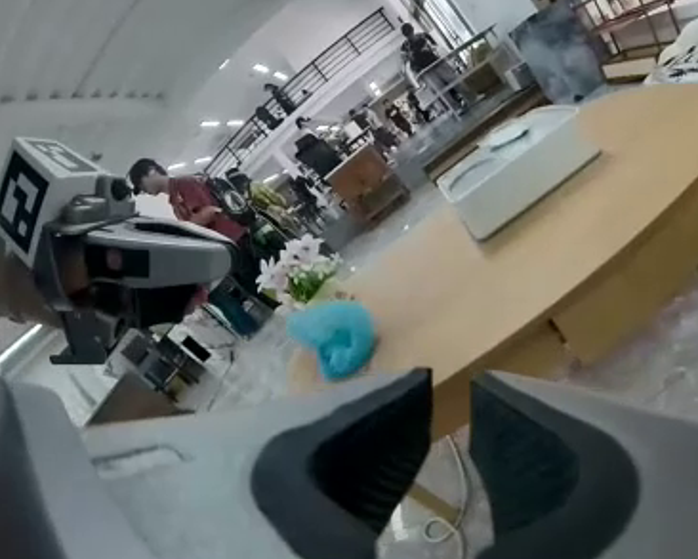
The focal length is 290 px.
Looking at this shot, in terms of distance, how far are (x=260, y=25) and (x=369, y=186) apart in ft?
7.51

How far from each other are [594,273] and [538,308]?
0.223 ft

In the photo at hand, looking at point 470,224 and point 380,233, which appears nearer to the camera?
point 470,224

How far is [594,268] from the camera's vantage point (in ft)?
0.71

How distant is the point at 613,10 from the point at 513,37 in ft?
3.02

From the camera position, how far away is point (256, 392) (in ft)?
7.71

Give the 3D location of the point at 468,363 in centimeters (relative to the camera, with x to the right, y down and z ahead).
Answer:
(12.0, 9.2, 28.5)

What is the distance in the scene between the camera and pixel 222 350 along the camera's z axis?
4.24m

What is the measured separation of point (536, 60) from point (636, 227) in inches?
105.07

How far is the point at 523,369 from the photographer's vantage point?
10.99 inches

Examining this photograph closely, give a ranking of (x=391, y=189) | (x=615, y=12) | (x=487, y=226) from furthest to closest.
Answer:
(x=391, y=189) → (x=615, y=12) → (x=487, y=226)

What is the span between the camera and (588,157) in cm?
31.3

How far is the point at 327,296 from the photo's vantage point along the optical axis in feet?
2.09

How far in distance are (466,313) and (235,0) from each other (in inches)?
153.05

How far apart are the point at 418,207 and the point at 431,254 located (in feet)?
7.29

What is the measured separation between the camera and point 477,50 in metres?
2.88

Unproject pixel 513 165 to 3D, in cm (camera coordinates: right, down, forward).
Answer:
(23.3, -16.5, 34.6)

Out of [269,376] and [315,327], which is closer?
[315,327]

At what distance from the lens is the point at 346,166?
298.9 cm

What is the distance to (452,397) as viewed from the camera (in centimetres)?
30.5

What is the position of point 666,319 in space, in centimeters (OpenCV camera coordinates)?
(68.6, 13.0, 39.8)

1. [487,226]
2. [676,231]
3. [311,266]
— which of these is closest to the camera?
[676,231]

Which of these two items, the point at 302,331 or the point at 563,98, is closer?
the point at 302,331
